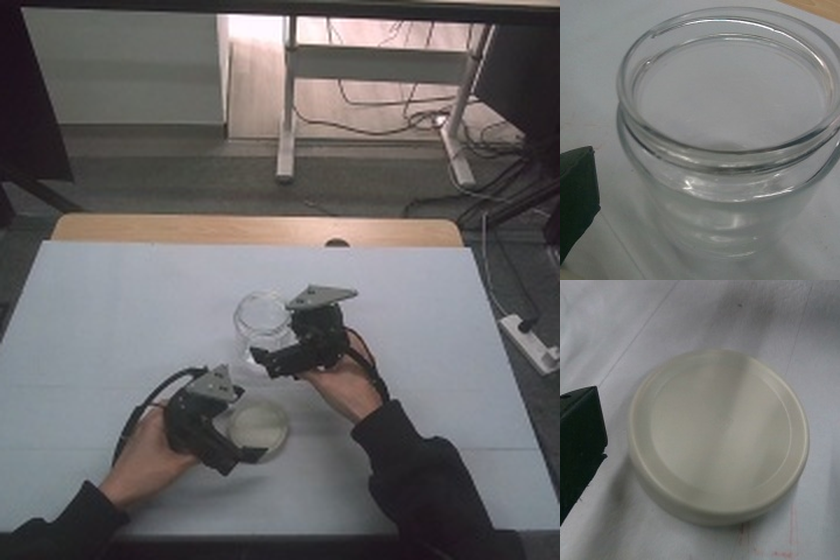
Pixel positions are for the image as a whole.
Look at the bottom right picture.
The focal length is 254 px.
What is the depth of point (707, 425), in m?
0.111
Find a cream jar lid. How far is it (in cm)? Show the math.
Pixel: (719, 434)
Edges: (629, 438), (808, 438)
Size in the image = 808 - 629 = 179 px
Actual size: about 7.8 cm
Depth = focal length * actual size / size in the image = 254 * 7.8 / 179 = 11.1 cm
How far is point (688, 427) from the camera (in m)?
0.109
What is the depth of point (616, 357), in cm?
14.3
